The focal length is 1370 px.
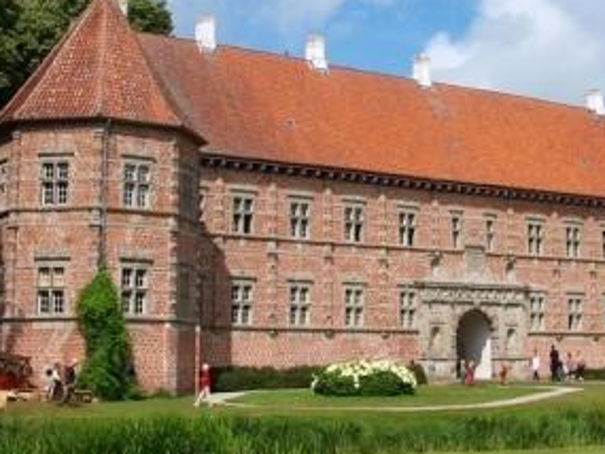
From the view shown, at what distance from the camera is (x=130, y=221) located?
3160cm

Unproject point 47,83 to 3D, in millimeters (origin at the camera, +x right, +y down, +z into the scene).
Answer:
(-5825, -3303, 32102)

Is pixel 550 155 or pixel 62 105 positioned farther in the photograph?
pixel 550 155

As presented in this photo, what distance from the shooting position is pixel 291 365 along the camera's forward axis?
1451 inches

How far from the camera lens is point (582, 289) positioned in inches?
1693

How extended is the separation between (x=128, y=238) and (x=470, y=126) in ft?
48.9

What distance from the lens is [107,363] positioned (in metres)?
29.9

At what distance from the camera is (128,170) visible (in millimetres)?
31646

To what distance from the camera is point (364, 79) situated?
138 feet

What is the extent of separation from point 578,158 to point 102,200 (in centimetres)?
1905

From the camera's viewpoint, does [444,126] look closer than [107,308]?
No

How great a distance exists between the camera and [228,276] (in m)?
36.0

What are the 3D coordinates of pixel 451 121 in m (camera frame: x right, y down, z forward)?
(4.64, -3.29, 42.50)

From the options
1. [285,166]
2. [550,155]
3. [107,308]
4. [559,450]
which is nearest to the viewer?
[559,450]

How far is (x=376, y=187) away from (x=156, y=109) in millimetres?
8897

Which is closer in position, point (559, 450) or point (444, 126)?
point (559, 450)

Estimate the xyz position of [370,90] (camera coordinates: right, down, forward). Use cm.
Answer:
(207, -417, 4157)

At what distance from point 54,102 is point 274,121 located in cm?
785

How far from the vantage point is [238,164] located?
118ft

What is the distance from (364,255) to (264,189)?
3731 mm

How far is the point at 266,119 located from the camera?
37756 millimetres

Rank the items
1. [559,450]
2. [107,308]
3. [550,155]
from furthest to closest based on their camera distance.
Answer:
[550,155], [107,308], [559,450]

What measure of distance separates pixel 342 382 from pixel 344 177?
9.65 m
